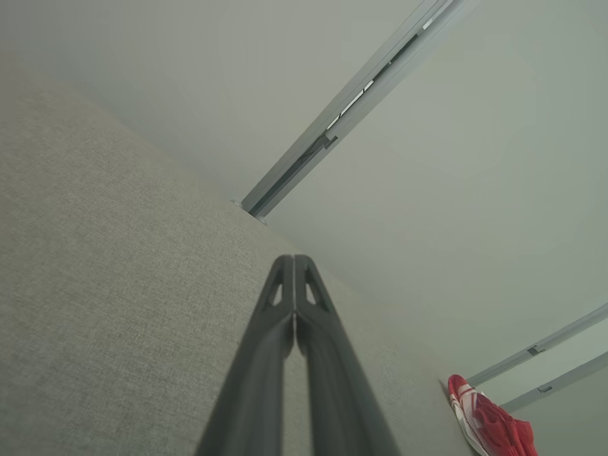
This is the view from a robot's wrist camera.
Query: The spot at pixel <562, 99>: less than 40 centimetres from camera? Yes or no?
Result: no
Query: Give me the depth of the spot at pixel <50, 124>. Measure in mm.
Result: 267
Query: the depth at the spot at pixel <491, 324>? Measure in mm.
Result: 973
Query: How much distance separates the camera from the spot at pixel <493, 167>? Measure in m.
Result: 0.722
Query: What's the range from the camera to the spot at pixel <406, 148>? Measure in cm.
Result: 69.6
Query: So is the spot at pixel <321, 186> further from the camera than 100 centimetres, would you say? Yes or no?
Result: no
